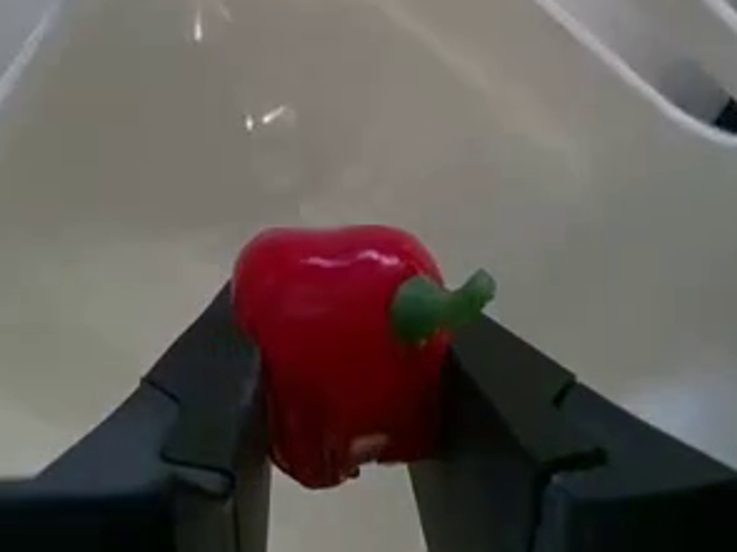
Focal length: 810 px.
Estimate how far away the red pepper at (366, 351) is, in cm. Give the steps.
Actual span ~ 2.5 cm
Endpoints: (360, 226), (372, 460)
Span in pixels = sqrt((372 - 360)**2 + (460 - 226)**2) = 234 px
Depth = focal length * actual span / span in pixels = 810 * 2.5 / 234 = 8.7 cm
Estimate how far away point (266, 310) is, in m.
0.085
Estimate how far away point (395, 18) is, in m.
0.172
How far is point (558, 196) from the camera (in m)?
0.188
